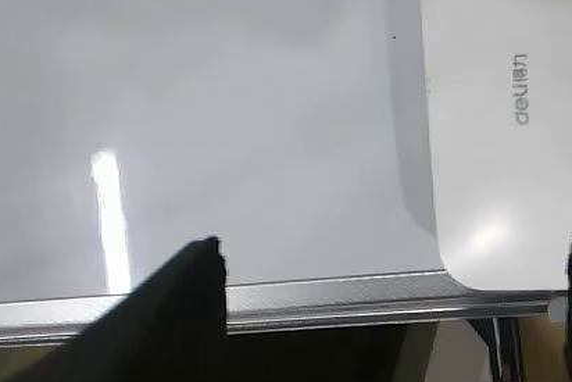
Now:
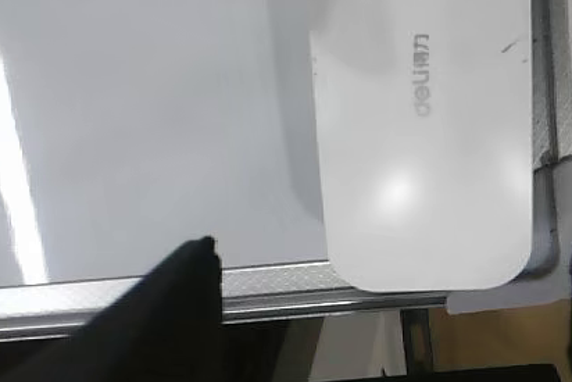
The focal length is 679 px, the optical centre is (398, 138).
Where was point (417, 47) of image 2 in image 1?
[516, 65]
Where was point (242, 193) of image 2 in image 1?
[362, 209]
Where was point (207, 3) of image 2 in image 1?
[338, 46]
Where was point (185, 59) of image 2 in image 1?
[318, 93]
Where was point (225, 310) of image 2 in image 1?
[345, 315]
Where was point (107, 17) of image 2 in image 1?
[257, 60]
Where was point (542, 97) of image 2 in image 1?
out of view
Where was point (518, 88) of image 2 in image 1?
out of view
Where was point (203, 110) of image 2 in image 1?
[331, 136]
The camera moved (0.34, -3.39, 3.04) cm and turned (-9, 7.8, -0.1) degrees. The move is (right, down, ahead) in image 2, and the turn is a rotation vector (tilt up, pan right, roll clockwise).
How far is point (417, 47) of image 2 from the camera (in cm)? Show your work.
Match in image 1: (516, 65)
Lens distortion: small
Without the rotation = (516, 65) rotated by (9, -7.8, 0.1) degrees = (425, -44)
Shift in y = -44 − 47 = -91 px
Pixels from centre = -44 − 138 = -182 px
Depth = (focal length × move down − pixels from centre × move ahead) / shift = (679 × (-3.39) − (-182) × 3.04) / (-91) = (-2301.81 − (-553.28)) / (-91) = -1748.53 / (-91) = 19.2 cm
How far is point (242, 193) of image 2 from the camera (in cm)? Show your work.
Match in image 1: (362, 209)
Lens distortion: small
Without the rotation = (362, 209) rotated by (9, -7.8, 0.1) degrees = (268, 102)
Shift in y = 102 − 193 = -91 px
Pixels from centre = 102 − 138 = -36 px
Depth = (focal length × move down − pixels from centre × move ahead) / shift = (679 × (-3.39) − (-36) × 3.04) / (-91) = (-2301.81 − (-109.44)) / (-91) = -2192.37 / (-91) = 24.1 cm
